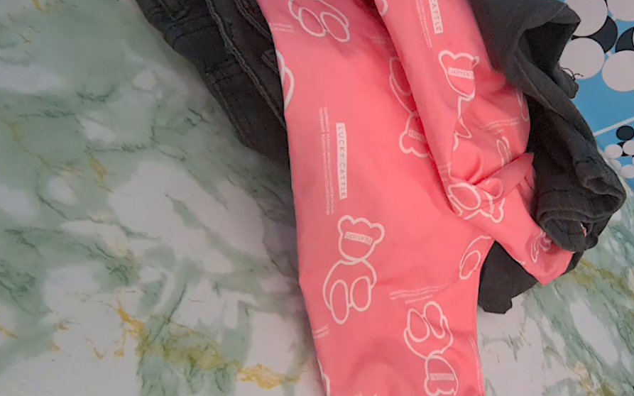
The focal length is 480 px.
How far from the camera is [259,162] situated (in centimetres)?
33.7

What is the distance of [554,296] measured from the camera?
44.8 centimetres

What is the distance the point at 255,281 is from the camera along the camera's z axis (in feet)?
1.022

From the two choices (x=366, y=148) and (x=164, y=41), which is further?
(x=164, y=41)

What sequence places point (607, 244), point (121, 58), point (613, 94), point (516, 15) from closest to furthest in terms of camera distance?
point (516, 15)
point (121, 58)
point (607, 244)
point (613, 94)

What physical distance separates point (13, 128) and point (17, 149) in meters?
0.011

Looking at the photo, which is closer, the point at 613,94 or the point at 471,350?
the point at 471,350

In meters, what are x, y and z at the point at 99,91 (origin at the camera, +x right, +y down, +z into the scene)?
(-0.120, -0.058, 0.306)

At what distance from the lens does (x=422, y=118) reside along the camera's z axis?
276 mm

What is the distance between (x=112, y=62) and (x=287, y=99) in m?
0.117

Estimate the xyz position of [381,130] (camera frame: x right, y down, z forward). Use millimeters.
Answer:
(42, -39, 286)

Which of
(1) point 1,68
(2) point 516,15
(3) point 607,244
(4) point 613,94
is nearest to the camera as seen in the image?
(2) point 516,15

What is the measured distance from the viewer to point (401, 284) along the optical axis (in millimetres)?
316

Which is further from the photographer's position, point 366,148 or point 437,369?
point 437,369

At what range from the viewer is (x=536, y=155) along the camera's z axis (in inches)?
13.90

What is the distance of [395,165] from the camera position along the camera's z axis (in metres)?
0.289

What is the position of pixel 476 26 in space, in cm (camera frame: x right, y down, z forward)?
(10.2, -10.2, 28.7)

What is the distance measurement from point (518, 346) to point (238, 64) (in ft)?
1.039

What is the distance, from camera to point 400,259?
0.309m

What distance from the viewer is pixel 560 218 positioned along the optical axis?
312mm

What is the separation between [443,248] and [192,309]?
0.159 metres

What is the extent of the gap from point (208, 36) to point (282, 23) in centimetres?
6.0

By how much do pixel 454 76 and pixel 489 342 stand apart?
0.219 m
